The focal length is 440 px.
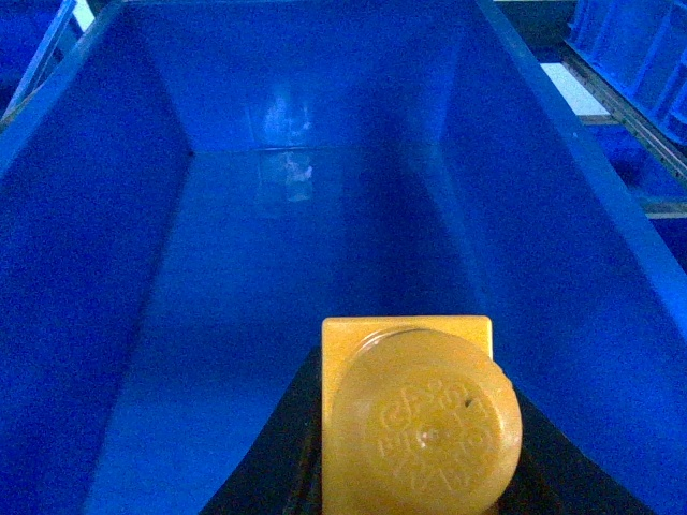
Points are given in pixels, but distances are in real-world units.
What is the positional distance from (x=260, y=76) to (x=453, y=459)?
47.1cm

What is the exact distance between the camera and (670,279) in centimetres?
18.8

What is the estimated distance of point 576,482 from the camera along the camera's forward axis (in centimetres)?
6.1

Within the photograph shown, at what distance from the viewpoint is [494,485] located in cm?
6.0

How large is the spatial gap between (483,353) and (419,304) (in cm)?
30.9

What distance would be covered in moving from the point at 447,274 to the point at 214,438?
0.772 ft

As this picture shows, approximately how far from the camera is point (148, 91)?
1.406 ft

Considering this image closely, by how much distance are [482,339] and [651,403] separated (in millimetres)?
160

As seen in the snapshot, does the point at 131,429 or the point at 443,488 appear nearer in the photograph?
the point at 443,488

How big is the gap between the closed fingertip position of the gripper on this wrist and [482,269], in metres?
0.312

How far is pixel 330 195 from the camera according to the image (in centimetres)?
46.5

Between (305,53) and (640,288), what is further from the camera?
(305,53)

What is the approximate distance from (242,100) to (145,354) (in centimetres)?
28.8

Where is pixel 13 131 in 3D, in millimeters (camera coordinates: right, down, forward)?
(-215, -86, 270)

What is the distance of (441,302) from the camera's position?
0.376 meters

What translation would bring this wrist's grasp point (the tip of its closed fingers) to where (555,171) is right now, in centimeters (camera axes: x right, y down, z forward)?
(11.4, -8.2, 16.3)

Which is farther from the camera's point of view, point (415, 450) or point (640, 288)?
point (640, 288)

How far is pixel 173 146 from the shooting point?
47.1 cm

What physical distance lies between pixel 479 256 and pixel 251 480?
365 mm

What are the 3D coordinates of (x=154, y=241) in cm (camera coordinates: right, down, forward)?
(-19.1, -2.5, 41.0)

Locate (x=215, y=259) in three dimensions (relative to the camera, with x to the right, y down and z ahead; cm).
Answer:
(-13.3, -0.8, 41.2)

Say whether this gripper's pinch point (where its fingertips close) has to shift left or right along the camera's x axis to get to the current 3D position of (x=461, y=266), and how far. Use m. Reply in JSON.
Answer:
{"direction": "right", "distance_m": 0.089}

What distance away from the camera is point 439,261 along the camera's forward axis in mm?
406

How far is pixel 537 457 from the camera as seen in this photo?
0.214 feet

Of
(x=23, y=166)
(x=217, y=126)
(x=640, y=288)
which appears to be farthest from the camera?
(x=217, y=126)

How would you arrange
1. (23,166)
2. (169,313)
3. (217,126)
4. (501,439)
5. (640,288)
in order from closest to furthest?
(501,439) → (640,288) → (23,166) → (169,313) → (217,126)

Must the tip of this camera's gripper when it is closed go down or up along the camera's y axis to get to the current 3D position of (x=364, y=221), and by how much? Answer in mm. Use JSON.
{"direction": "up", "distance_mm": 70}
